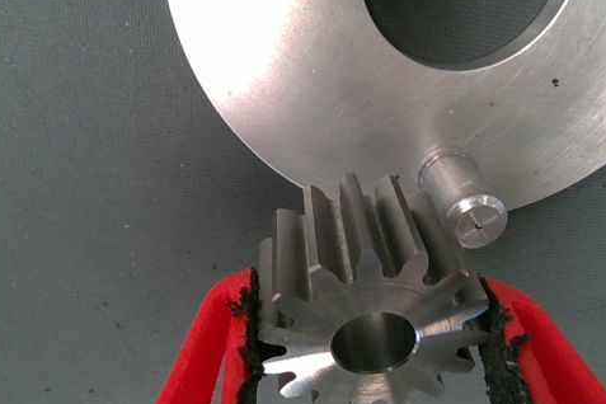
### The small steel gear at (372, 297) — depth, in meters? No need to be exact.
The range from the camera to the small steel gear at (372, 297) is 0.08 meters.

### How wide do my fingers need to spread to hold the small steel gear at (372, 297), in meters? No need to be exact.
The small steel gear at (372, 297) measures 0.04 meters across.

